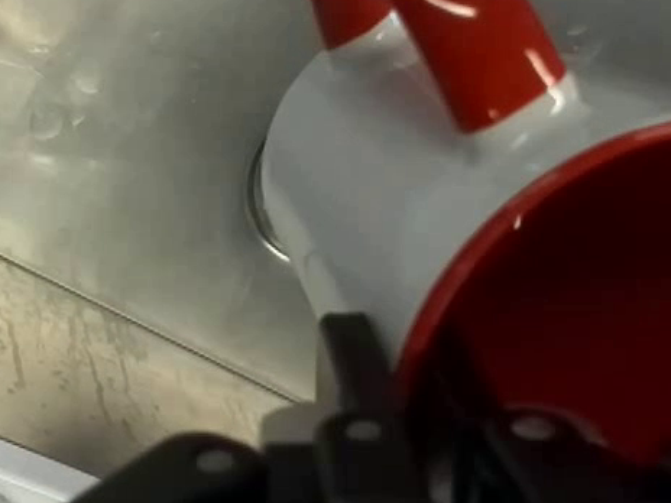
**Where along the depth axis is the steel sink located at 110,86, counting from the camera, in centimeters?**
52.3

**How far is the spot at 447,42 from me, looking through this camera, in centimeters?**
15.3

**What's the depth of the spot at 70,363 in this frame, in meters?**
0.545

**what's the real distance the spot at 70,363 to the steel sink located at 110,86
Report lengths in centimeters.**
14.6

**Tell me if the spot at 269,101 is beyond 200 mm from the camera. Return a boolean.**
True

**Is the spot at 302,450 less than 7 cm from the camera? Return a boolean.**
False

